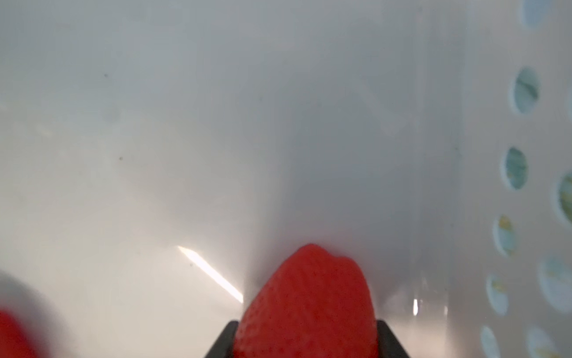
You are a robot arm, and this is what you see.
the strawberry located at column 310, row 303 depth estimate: 8 centimeters
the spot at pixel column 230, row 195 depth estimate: 10 centimeters
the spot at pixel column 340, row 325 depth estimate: 8 centimeters
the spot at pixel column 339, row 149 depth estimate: 9 centimeters
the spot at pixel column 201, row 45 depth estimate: 8 centimeters
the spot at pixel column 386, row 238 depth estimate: 10 centimeters
